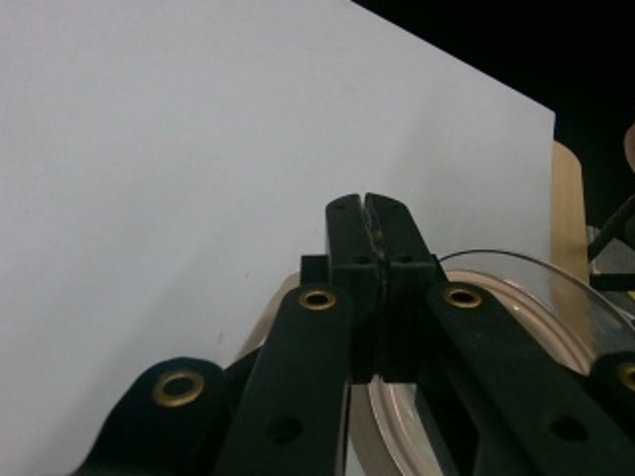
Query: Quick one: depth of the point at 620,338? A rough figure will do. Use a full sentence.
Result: Seen from the camera, the point at 620,338 lies at a depth of 128 millimetres.
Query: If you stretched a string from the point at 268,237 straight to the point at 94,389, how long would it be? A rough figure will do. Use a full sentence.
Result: From the point at 268,237 to the point at 94,389 it is 110 millimetres.
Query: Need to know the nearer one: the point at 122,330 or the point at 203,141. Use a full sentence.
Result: The point at 122,330 and the point at 203,141 differ in depth, and the closer of them is the point at 122,330.
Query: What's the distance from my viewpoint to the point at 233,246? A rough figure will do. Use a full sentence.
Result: From where the picture was taken, the point at 233,246 is about 229 millimetres away.
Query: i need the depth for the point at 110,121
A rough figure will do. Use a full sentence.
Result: Along the camera's viewing axis, the point at 110,121 is 250 millimetres out.
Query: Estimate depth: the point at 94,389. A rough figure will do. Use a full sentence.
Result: The z-distance from the camera to the point at 94,389 is 169 millimetres.
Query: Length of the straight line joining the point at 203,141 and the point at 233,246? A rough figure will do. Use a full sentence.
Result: The direct distance between the point at 203,141 and the point at 233,246 works out to 78 millimetres.
